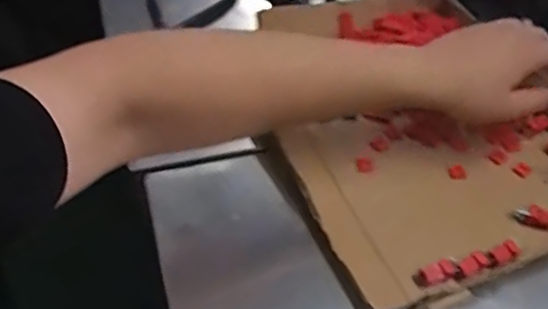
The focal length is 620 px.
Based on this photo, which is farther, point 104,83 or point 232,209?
point 232,209

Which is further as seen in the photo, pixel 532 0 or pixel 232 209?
pixel 532 0

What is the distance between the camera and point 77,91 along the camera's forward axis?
0.383m

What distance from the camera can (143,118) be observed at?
0.399 m

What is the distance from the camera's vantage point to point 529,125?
1.870ft

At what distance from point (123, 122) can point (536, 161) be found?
36.7 cm

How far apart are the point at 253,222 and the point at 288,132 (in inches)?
3.37

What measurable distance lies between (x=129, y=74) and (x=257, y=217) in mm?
171

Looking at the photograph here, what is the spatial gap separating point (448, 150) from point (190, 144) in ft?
0.820

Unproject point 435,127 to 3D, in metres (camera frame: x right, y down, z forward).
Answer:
(0.151, -0.025, 0.577)

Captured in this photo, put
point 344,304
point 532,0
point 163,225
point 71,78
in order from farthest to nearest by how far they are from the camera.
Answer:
1. point 532,0
2. point 163,225
3. point 344,304
4. point 71,78

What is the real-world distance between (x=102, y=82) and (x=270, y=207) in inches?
7.28

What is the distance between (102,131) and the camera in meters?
0.391

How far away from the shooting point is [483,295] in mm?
459

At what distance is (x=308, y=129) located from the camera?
55.0 cm

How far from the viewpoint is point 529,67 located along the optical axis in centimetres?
51.2

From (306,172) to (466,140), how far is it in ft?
0.528

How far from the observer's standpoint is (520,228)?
503 millimetres

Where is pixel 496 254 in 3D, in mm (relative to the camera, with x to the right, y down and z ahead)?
(172, 77, 475)

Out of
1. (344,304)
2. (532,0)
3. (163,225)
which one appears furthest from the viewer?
(532,0)

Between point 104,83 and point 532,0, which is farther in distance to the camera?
point 532,0

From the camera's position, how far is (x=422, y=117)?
23.10 inches

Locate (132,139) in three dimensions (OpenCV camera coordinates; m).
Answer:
(-0.092, -0.010, 0.405)
